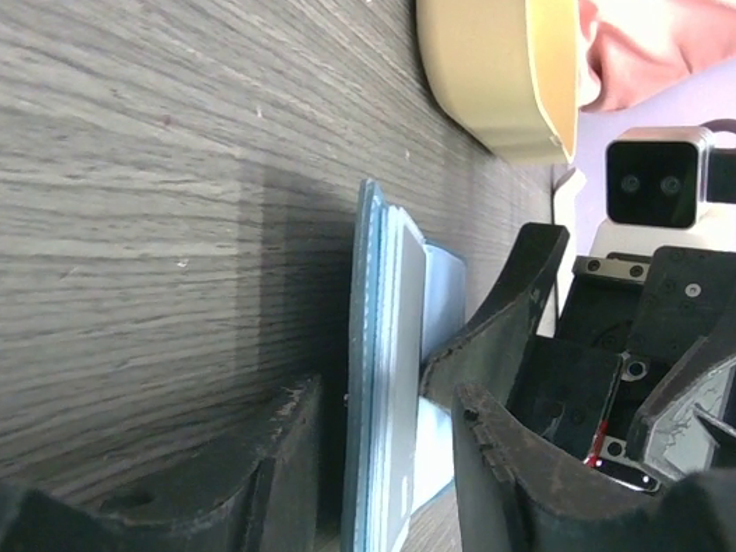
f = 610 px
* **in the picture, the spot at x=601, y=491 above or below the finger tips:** Below
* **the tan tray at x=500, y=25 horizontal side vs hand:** Right
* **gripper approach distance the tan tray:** 13.1 cm
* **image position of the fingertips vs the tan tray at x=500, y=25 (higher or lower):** Lower
